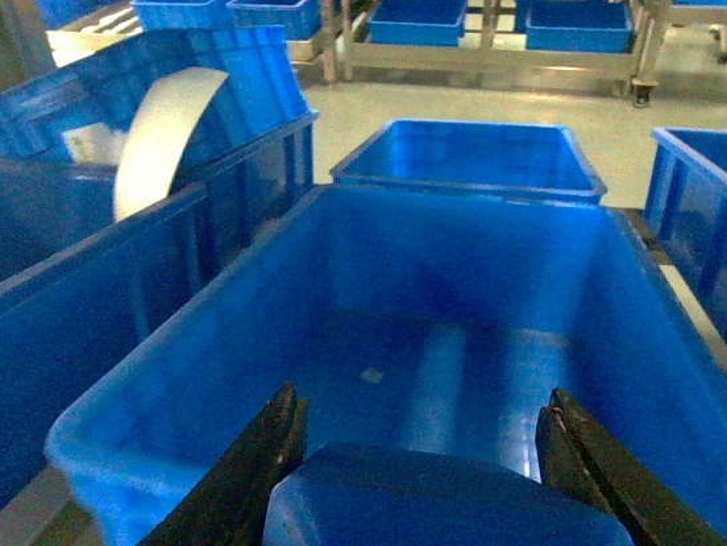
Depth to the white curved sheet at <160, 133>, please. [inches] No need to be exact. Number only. 23
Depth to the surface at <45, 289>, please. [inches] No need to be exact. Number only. 16
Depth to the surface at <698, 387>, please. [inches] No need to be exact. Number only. 11
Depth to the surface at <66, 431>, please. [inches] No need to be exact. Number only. 10
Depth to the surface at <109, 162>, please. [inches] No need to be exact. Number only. 27
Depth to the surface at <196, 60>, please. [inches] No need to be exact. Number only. 27
